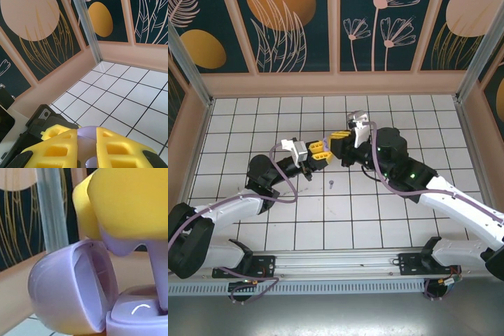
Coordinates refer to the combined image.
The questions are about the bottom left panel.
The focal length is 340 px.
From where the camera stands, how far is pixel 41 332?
2.407 ft

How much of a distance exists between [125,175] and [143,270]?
0.755 metres

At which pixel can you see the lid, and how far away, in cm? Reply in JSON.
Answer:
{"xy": [70, 290], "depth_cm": 8.4}

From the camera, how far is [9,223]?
78.7cm

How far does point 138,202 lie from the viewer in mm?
71

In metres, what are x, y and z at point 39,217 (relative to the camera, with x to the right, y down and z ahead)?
(-0.107, -0.086, 0.871)

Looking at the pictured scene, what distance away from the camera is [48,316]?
0.089 meters

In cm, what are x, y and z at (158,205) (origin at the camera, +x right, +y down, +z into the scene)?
(1.5, -1.0, 6.9)

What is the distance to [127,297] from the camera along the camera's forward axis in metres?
0.088

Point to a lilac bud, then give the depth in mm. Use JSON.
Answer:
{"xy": [165, 271], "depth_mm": 81}

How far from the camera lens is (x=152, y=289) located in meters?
0.090

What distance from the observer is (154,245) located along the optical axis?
8.0 centimetres

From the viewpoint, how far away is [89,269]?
89 millimetres

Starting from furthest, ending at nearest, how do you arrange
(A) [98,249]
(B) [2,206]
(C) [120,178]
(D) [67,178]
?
(D) [67,178]
(B) [2,206]
(A) [98,249]
(C) [120,178]

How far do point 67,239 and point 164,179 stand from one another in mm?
836

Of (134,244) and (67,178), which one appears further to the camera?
(67,178)

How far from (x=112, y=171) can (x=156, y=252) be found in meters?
0.022

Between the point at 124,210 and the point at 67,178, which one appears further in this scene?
the point at 67,178

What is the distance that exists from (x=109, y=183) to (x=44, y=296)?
3.3 cm
